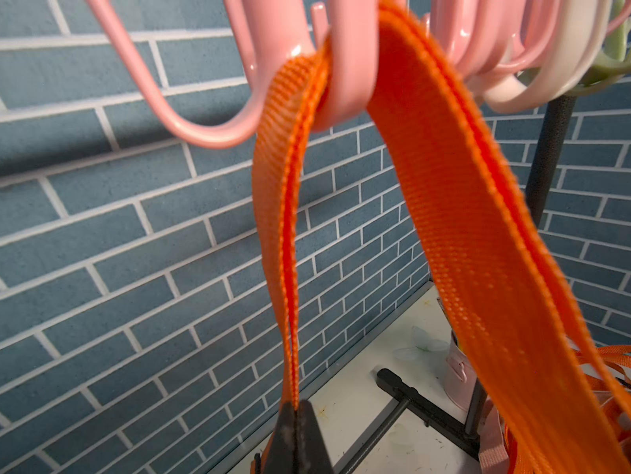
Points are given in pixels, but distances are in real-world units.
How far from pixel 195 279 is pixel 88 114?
0.611 ft

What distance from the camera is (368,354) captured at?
1.871ft

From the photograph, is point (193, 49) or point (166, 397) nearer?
point (193, 49)

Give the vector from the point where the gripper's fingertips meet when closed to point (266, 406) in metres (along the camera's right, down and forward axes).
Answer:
(-0.086, 0.237, 0.375)

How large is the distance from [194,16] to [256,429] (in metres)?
0.56

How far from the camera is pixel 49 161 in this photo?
21.4 centimetres

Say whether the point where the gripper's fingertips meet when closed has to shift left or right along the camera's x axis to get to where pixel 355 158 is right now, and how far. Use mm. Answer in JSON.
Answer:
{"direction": "right", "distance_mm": 72}

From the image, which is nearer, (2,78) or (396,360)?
(2,78)

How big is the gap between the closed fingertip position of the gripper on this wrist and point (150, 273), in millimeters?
269

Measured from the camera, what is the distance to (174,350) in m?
0.33

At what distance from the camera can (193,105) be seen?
0.915 ft

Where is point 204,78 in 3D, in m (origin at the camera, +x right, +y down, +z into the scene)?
(-0.118, -0.155, 0.280)

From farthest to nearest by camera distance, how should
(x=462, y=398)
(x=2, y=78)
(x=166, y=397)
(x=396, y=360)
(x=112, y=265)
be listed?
(x=396, y=360), (x=462, y=398), (x=166, y=397), (x=112, y=265), (x=2, y=78)

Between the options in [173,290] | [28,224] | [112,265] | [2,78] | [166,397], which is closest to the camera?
[2,78]

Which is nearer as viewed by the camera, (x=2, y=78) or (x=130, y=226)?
(x=2, y=78)

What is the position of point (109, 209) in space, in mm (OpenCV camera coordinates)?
(-205, -26, 250)

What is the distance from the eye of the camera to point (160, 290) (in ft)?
0.98

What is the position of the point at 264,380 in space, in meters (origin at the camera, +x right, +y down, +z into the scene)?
(-0.091, 0.237, 0.447)

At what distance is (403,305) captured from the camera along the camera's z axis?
0.70 metres

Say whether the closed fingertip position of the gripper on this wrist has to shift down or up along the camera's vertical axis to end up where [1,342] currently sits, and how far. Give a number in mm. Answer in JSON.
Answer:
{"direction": "down", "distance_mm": 34}

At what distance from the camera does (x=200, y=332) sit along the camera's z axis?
1.125ft

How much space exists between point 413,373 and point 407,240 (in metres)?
0.27

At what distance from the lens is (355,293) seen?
56.6 cm

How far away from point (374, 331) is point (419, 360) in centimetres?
11.6

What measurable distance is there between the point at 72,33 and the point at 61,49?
15 mm

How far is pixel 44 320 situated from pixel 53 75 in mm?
207

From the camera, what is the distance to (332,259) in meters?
0.49
